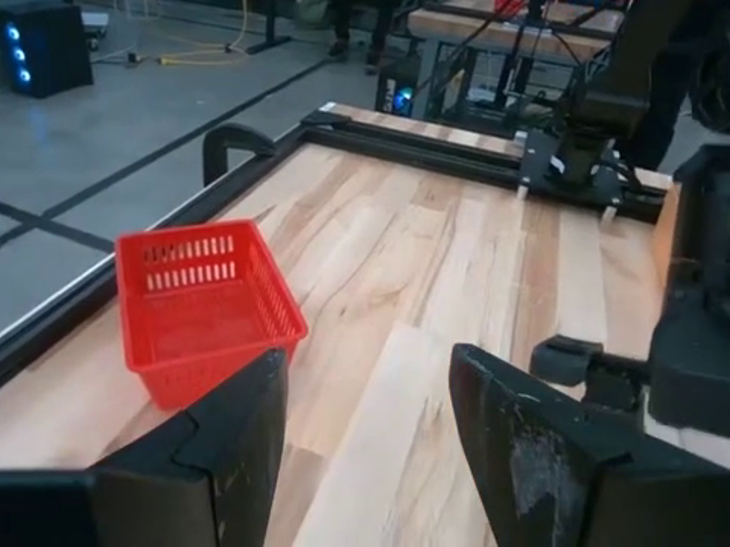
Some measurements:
Of the point at <637, 306> and the point at <411, 377>, which one is farther from the camera? Tell me briefly. -> The point at <637, 306> is the more distant one.
Any idea how far the point at <510, 94> is from the point at <186, 500>? Tell me briefly. -> Around 333.5 centimetres, point to point.
Which is closer to where the photo was taken from, the point at <186, 500> or the point at <718, 426>? Tell me briefly. -> The nearer one is the point at <186, 500>.
Compare the depth of the point at <256, 306> and the point at <510, 94>. Which is farther? Tell me briefly. -> The point at <510, 94> is the more distant one.
How far is the point at <390, 517> from me, looking through this camera? Tell me briefly. -> Looks like 29.1 centimetres.
What distance is there between the point at <390, 517> and the point at <637, 306>? Tell me briefly. -> About 33.8 centimetres apart.
